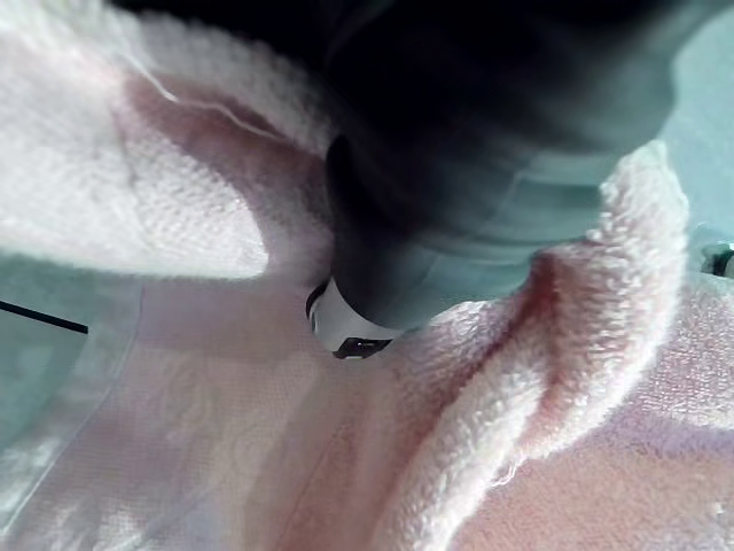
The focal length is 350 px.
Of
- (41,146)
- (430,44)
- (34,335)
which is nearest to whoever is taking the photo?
(430,44)

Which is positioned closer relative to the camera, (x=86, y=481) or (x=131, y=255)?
(x=131, y=255)

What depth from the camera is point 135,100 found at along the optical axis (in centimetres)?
7.4

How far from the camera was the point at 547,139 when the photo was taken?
0.164 ft

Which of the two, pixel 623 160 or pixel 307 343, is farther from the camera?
pixel 307 343

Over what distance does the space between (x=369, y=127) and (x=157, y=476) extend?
156 millimetres

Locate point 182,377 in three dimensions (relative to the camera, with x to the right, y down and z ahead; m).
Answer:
(-0.080, 0.038, 0.142)

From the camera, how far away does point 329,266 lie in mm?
87

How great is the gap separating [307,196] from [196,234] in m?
0.029

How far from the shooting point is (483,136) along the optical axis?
1.98 inches

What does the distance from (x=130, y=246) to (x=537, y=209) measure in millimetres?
90

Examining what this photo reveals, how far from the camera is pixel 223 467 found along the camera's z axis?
138 mm

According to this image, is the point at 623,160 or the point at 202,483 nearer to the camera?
the point at 623,160

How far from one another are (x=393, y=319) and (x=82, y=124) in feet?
0.256

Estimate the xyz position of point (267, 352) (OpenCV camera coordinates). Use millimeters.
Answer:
(-44, 28, 139)

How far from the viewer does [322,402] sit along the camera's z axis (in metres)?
0.131

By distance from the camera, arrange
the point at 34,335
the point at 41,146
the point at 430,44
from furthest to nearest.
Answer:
1. the point at 34,335
2. the point at 41,146
3. the point at 430,44

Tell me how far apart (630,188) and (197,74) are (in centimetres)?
8.9

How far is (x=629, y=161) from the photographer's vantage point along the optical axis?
2.63 inches

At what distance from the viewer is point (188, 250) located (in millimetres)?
84

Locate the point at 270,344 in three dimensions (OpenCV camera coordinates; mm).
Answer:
(-43, 24, 139)

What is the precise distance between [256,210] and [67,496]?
0.457 feet

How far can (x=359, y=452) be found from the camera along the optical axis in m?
0.116
